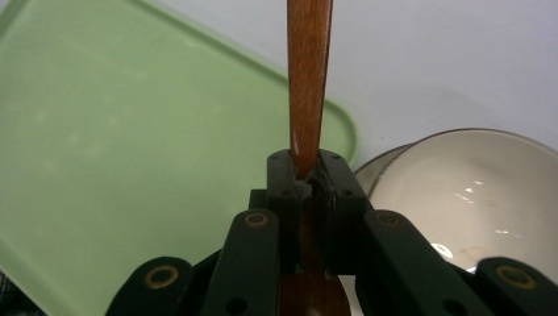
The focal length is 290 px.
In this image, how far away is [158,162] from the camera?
0.251 m

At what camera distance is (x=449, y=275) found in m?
0.053

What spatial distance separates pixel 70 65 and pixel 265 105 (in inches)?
8.09

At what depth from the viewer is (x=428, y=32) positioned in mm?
231

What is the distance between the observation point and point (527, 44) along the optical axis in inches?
8.56

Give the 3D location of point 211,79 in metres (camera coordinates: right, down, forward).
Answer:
(-0.060, -0.069, 0.254)

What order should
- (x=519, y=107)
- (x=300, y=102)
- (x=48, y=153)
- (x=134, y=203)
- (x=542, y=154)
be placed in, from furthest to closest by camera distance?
(x=48, y=153), (x=134, y=203), (x=519, y=107), (x=542, y=154), (x=300, y=102)

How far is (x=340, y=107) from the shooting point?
0.221m

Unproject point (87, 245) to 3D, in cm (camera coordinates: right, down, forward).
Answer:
(-16.8, 7.7, 25.0)

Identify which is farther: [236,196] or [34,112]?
[34,112]

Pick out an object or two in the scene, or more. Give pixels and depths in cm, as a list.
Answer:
- bowl [474,191]: 16.6 cm

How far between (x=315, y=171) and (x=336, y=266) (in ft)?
0.101

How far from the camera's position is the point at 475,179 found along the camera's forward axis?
0.164 metres

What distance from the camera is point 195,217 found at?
23.7cm

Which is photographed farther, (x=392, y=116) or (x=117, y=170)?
(x=117, y=170)

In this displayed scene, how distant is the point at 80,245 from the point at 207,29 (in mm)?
225

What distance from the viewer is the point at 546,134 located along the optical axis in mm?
206

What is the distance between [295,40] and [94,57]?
0.277m
